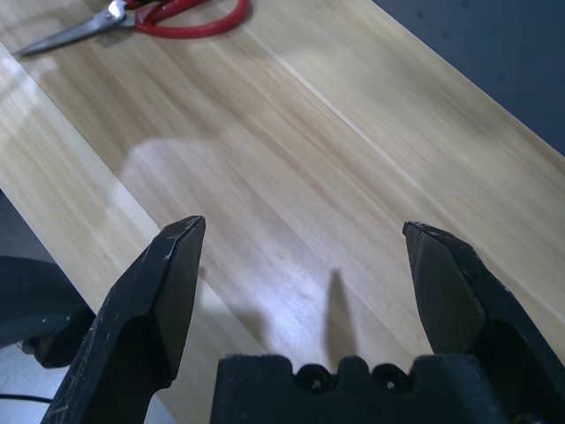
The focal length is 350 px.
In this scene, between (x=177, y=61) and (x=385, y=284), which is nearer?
(x=385, y=284)

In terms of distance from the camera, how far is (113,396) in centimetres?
6.8

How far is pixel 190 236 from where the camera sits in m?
0.110

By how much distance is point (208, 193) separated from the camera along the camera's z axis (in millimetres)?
206

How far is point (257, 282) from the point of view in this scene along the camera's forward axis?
7.43 inches

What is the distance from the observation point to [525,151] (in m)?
0.227

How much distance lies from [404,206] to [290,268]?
8.0 centimetres

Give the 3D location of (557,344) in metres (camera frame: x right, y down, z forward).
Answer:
(0.150, 0.072, 0.184)

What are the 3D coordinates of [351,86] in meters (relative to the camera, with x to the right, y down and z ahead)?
(0.052, -0.085, 0.241)

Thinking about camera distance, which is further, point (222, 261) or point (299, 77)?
point (299, 77)

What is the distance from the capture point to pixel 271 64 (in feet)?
0.803

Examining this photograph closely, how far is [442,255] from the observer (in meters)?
0.100

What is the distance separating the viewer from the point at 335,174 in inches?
8.47

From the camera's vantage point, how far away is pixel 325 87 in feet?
0.785

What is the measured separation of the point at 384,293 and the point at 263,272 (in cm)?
6.7

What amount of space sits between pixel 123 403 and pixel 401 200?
18.2 centimetres

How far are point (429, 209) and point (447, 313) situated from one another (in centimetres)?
12.7

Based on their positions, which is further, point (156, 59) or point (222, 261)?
point (156, 59)

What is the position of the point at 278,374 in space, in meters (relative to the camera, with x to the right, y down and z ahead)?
(0.000, 0.029, 0.061)

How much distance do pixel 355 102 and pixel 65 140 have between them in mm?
186

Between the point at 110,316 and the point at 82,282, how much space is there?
4.96 inches
